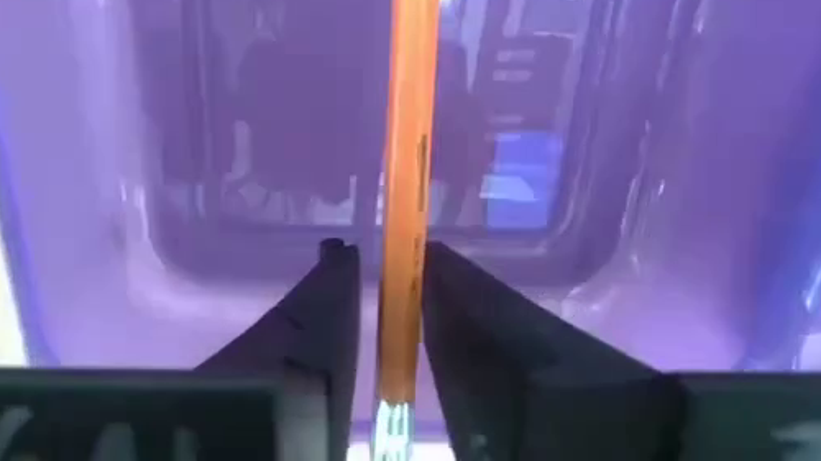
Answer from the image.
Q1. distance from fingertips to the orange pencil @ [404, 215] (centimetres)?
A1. Approximately 2.7 centimeters.

